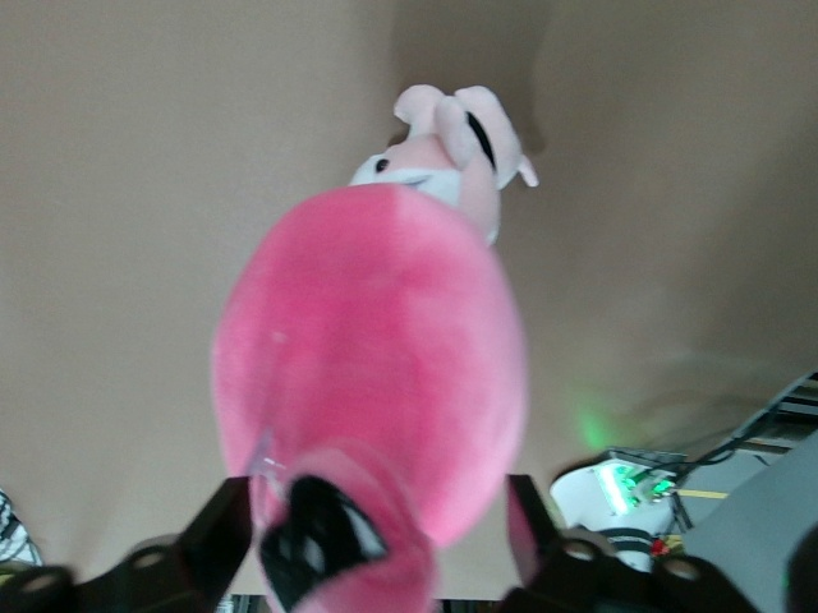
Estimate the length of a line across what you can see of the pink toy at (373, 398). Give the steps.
True span ≈ 11.0 cm
Edge pixels: (215, 398), (525, 398)
Span in the image = 525 - 215 = 310 px
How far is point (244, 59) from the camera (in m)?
0.407
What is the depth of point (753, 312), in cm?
63.6
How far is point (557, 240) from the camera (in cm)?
54.6
